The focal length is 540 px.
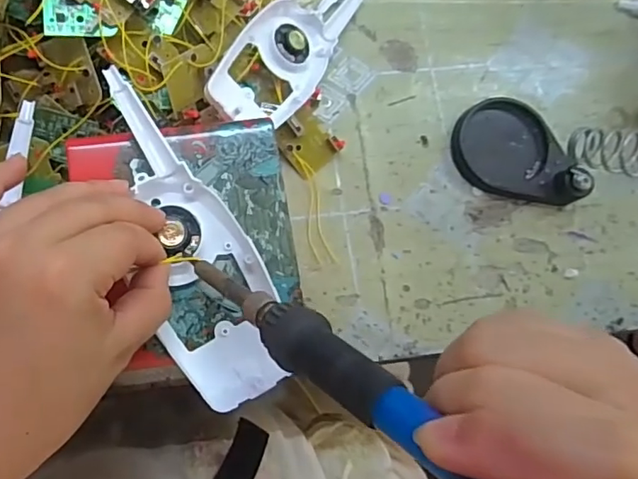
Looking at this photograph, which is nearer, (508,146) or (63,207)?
(63,207)

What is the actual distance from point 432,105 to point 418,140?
30 mm

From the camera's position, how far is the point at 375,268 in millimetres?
383

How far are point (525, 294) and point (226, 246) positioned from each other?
237 mm

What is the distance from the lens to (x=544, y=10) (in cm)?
46.6

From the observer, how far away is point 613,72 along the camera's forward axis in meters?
0.470

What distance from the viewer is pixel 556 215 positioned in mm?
430

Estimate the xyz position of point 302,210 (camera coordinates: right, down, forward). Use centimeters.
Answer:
(-1.6, -1.9, 37.6)

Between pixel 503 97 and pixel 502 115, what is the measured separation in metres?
0.015

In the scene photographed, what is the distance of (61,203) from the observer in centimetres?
19.4

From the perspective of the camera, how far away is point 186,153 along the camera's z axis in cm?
26.6

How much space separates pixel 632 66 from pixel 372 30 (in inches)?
7.84

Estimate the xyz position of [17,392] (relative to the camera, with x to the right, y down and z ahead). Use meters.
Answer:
(-0.098, 0.050, 0.156)

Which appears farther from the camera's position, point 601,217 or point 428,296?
point 601,217

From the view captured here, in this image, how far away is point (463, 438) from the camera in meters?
0.137

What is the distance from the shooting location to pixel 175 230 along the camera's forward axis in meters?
0.245

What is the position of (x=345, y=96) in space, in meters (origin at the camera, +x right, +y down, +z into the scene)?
(0.013, -0.101, 0.402)

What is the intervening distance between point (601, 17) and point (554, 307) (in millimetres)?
227

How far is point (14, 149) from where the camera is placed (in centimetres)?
26.4

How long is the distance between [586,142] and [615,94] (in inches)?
1.69

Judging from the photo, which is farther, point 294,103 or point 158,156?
point 294,103

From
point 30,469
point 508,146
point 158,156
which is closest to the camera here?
point 30,469

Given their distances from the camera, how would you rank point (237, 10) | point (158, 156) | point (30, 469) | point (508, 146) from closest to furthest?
point (30, 469) → point (158, 156) → point (237, 10) → point (508, 146)
